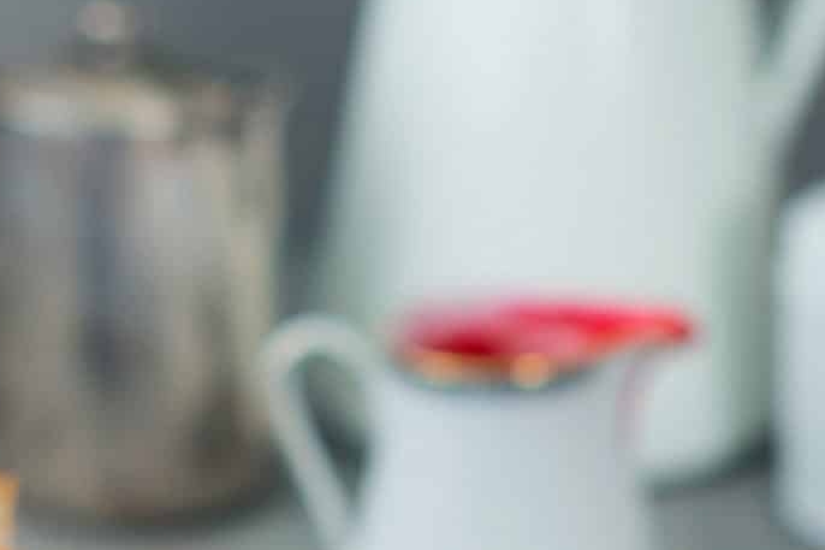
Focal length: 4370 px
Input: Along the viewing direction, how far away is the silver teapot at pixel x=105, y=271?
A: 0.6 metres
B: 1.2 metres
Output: B: 1.2 metres
